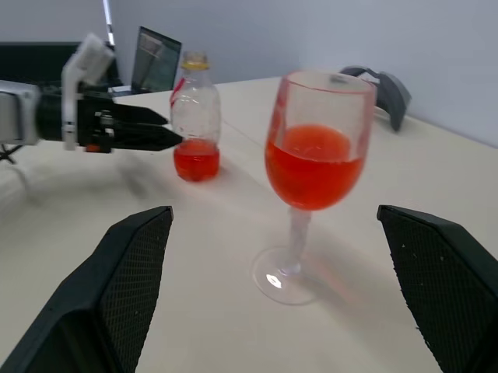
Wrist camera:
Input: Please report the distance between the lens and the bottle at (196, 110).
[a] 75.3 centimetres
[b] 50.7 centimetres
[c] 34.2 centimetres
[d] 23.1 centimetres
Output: c
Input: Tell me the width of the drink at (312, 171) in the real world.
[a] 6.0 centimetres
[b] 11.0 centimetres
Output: a
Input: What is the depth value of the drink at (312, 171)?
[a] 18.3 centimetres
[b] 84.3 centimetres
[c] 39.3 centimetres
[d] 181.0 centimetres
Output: a
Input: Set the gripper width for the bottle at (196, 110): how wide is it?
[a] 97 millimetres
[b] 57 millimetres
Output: b
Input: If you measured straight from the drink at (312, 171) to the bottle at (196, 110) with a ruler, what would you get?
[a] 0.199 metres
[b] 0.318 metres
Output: a
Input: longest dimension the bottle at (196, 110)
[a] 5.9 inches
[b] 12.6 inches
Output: a
